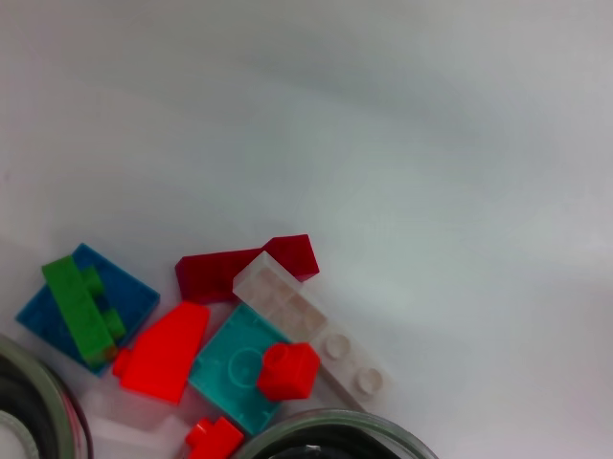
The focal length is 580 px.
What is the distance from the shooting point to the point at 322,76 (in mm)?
250

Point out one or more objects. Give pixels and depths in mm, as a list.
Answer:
- blocks [238, 335]: 195 mm

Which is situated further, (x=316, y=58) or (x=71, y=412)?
(x=316, y=58)

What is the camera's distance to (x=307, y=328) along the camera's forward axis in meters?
0.200

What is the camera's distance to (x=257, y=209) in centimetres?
22.2

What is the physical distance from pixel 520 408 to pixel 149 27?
0.207m

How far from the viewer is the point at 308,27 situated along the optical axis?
0.845ft

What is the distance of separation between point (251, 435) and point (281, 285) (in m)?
0.049

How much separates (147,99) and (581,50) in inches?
8.24

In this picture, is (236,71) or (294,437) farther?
(236,71)

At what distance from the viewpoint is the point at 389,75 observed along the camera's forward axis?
258 mm

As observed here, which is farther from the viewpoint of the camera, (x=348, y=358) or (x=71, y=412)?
(x=348, y=358)

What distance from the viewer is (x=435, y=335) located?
220mm

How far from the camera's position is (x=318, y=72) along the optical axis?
0.250 metres

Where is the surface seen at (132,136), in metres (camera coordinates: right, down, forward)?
(-0.063, -0.037, 0.222)

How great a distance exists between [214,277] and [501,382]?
4.46 inches

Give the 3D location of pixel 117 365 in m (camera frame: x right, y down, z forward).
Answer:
(-0.057, 0.042, 0.184)

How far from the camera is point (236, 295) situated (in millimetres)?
193
